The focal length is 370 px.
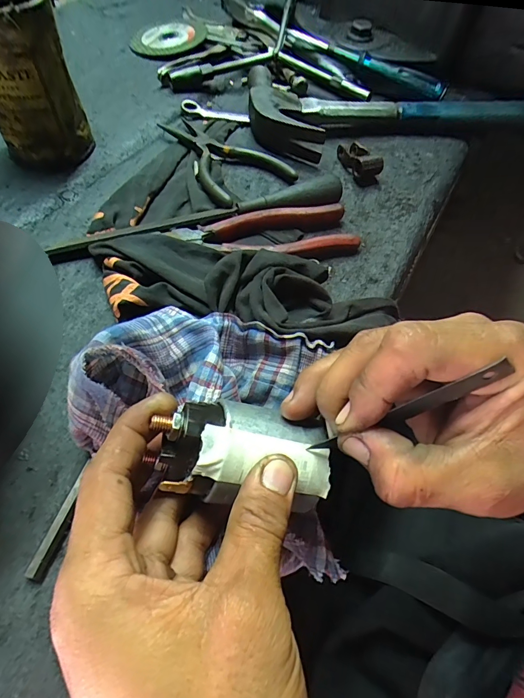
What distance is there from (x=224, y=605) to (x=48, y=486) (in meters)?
0.152

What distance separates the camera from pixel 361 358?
0.165m

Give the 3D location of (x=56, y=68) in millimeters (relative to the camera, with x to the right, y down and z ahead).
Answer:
(-160, -219, 292)

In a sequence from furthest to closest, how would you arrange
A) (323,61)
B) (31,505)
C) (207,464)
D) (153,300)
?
(323,61)
(153,300)
(31,505)
(207,464)

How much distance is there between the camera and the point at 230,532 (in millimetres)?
147

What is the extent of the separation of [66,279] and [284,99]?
11.19 inches

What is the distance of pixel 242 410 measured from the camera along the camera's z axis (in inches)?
7.22

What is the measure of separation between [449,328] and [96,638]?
15.9cm

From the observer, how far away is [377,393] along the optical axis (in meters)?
0.150

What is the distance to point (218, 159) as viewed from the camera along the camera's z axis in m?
0.371

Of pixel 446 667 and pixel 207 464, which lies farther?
pixel 446 667

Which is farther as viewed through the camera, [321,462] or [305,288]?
[305,288]

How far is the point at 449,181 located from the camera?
0.387 m

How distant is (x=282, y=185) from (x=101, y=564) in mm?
340

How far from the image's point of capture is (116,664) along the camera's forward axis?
111 mm

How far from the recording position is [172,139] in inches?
15.26

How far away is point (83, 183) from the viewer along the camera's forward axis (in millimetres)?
340

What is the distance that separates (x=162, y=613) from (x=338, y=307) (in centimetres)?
22.1

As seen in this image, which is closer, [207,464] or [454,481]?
[454,481]

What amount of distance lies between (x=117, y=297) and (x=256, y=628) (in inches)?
8.41

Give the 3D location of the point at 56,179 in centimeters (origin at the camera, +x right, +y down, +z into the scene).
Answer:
(-18.7, -15.4, 33.9)

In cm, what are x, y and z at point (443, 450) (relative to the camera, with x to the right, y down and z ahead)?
(7.4, 4.1, 15.1)

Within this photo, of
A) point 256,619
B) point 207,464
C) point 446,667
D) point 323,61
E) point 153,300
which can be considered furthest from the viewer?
point 323,61
